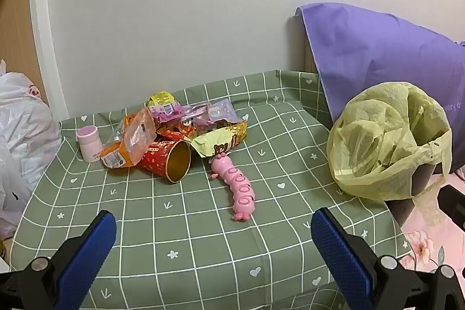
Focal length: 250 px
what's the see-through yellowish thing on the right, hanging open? a plastic trash bag
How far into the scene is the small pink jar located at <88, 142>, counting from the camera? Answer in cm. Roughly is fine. Approx. 46 cm.
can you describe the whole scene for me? a table with a green and white checked cloth has a pile of crumpled snack wrappers, a red cup on its side, a pink container and a long pink toy on it. a yellowish plastic bag hangs open on the right in front of some purple fabric, and white plastic bags sit on the left. dark gripper parts with blue pads poke in at the bottom corners.
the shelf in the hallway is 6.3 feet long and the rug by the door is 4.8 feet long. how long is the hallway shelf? the hallway shelf is 6.3 feet long.
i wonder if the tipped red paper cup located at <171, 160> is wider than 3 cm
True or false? True.
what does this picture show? a robot gripper's view of a cloth-covered table with some litter and a pink toy on it, next to an open plastic bag.
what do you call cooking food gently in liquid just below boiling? simmering
